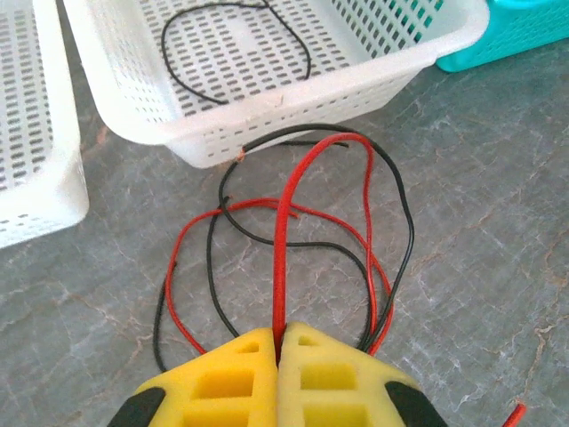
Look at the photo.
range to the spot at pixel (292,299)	26.0 cm
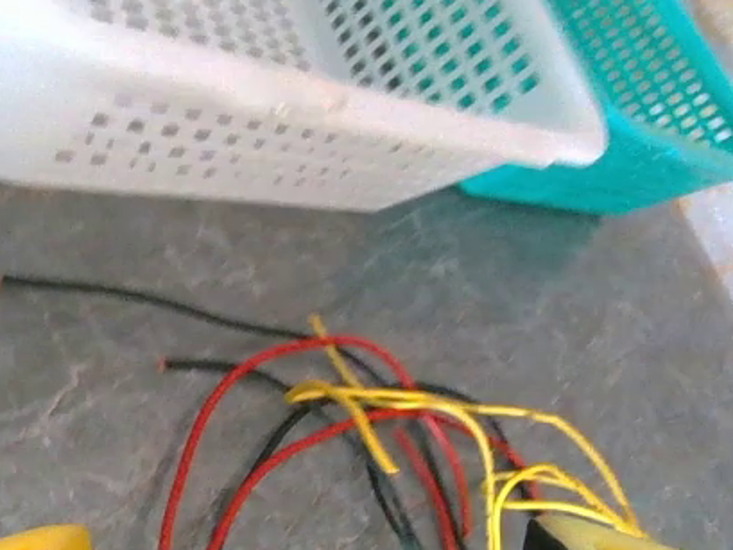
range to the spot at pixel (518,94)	32.2 cm
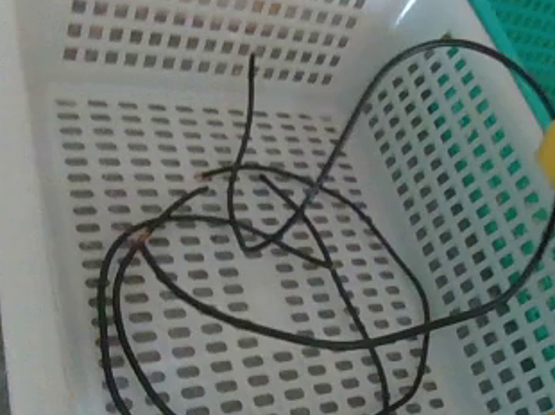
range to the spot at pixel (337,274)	38.4 cm
